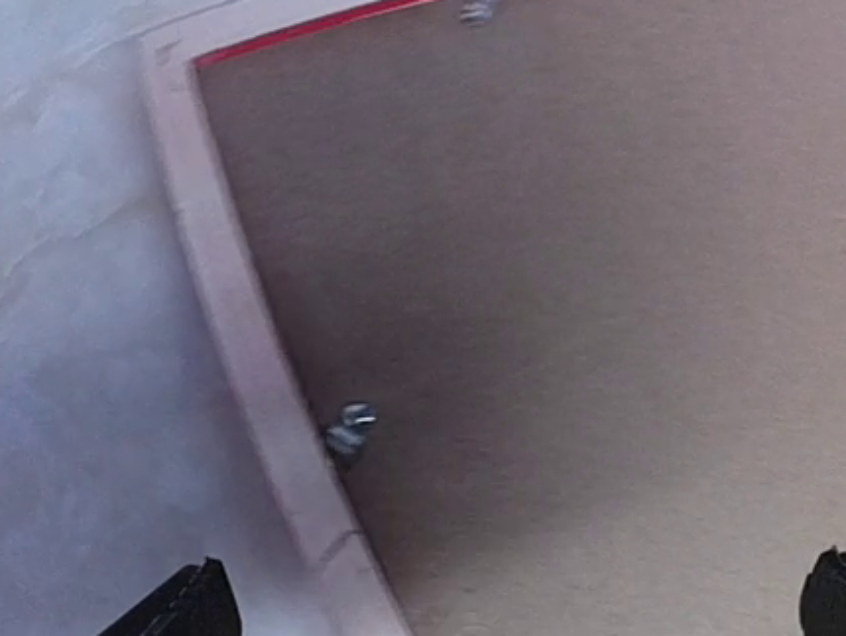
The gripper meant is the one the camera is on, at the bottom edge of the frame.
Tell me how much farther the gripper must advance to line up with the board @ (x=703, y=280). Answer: 13.5 cm
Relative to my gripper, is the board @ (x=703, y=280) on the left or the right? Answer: Right
